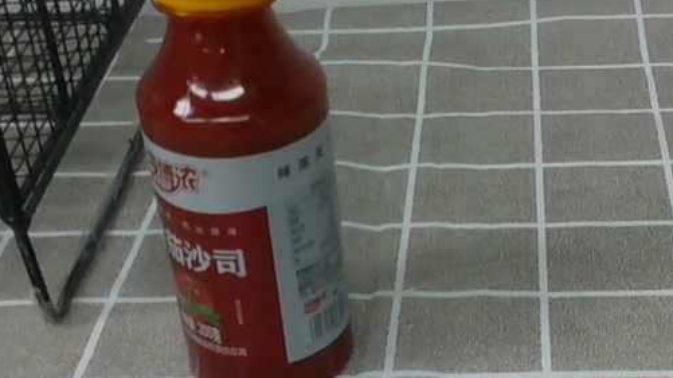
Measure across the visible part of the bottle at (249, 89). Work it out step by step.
Real span ≈ 4.9 cm
Edges: (138, 101), (325, 81)
Span in pixels = √((325 − 138)² + (101 − 81)²) = 188 px
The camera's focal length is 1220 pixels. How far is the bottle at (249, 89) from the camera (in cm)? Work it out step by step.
Depth = focal length × real span ÷ span in pixels = 1220 × 4.9 ÷ 188 = 31.8 cm
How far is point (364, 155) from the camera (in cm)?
48.1
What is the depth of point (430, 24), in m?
0.571
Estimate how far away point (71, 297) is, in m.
0.415
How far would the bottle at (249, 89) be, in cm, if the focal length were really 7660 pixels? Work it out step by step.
Depth = focal length × real span ÷ span in pixels = 7660 × 4.9 ÷ 188 = 199.6 cm
